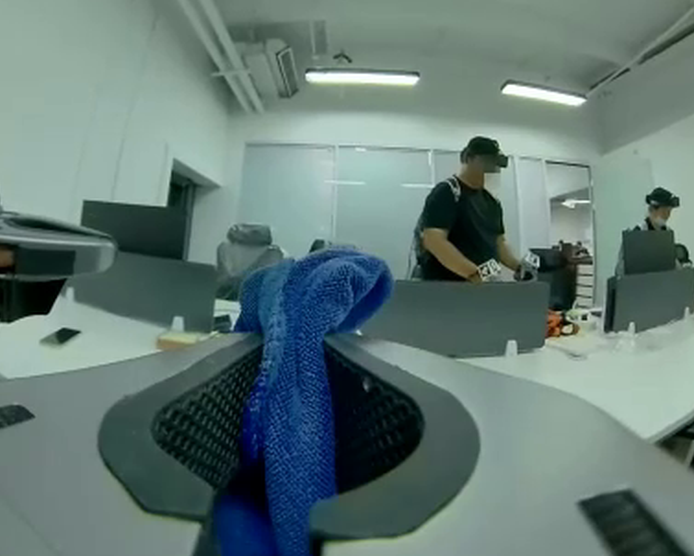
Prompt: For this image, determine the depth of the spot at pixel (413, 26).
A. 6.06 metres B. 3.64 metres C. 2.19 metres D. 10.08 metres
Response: C

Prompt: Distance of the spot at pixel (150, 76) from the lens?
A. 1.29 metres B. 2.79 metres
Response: A

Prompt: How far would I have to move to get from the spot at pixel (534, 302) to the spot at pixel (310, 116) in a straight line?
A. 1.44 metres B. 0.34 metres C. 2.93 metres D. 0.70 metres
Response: C

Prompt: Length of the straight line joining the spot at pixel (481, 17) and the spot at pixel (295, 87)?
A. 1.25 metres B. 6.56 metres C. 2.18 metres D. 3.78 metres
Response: C

